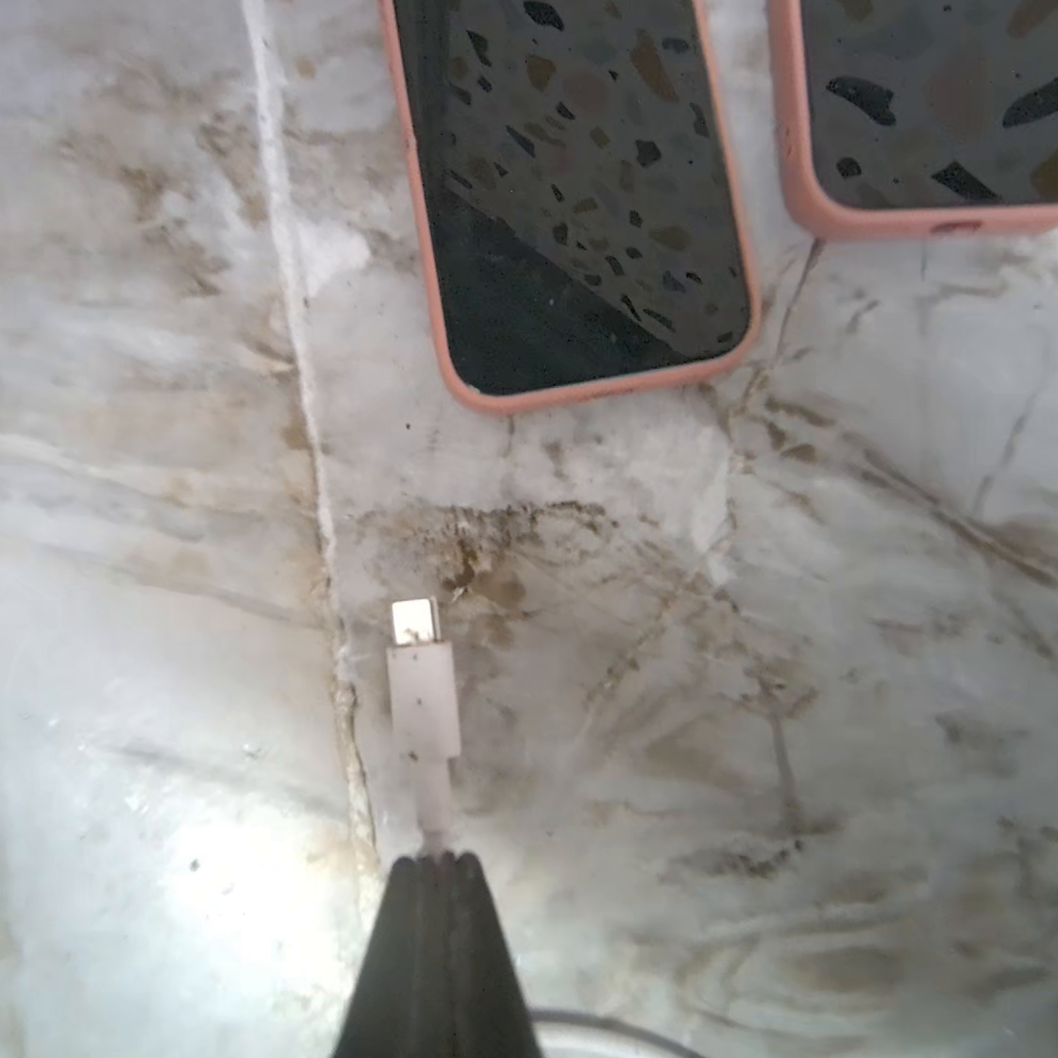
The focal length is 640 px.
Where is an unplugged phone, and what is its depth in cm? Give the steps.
Location: (587, 258)
Edges: (415, 193), (725, 143)
Apparent size = √((725 − 415)² + (193 − 143)²) = 314 px
Actual size ≈ 7.2 cm
Distance = focal length × actual size / apparent size = 640 × 7.2 / 314 = 14.7 cm
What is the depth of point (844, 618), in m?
0.148
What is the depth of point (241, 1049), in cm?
14.0
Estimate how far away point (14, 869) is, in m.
0.143
